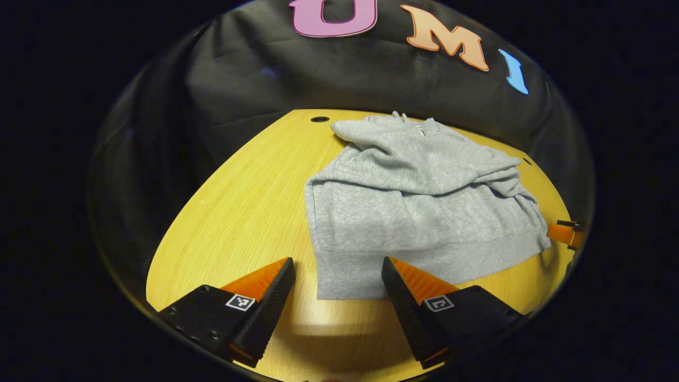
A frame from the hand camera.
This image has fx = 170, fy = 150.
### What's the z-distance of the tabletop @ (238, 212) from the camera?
19.5 centimeters.

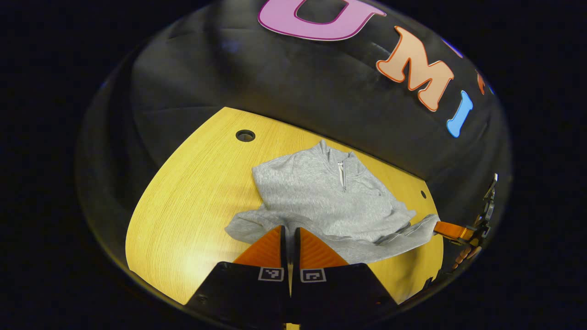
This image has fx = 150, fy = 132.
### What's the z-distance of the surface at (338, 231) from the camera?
25.2 centimeters.

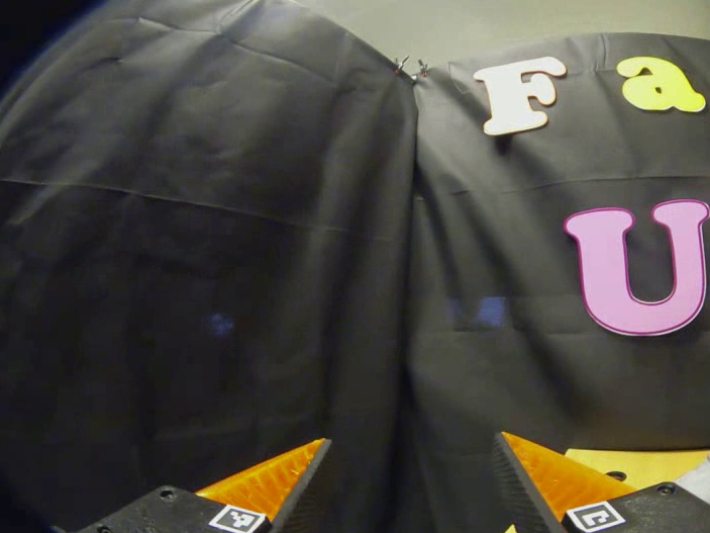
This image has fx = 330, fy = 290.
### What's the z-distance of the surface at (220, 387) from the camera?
42.9 centimeters.

